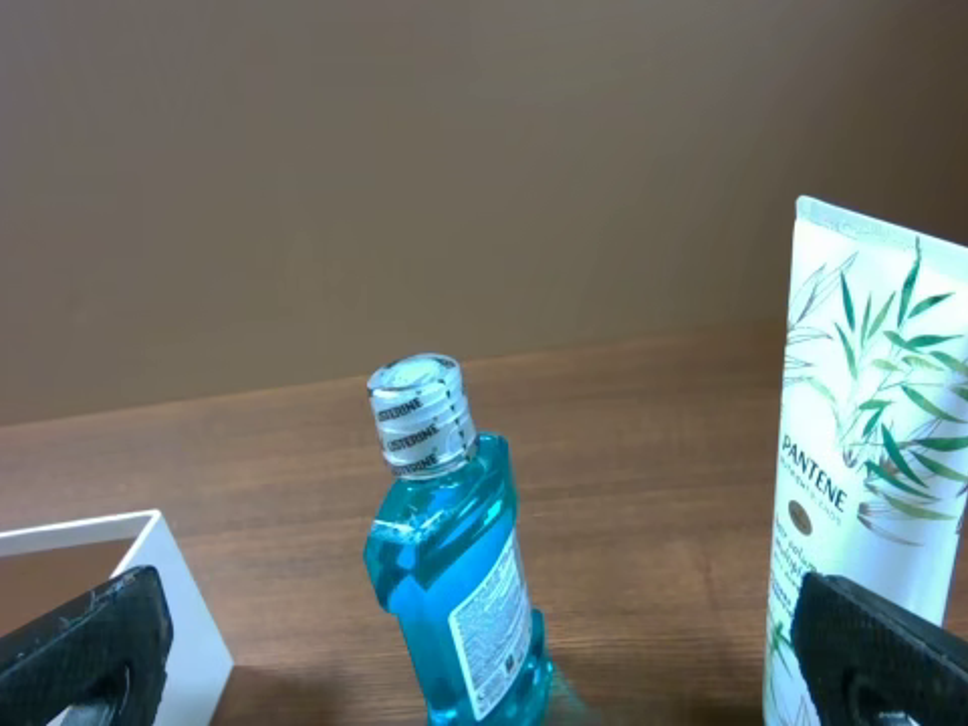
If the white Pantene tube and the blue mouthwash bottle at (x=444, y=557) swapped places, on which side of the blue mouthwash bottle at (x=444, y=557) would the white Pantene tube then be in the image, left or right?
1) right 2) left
2
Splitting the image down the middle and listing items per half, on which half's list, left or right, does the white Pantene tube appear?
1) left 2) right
2
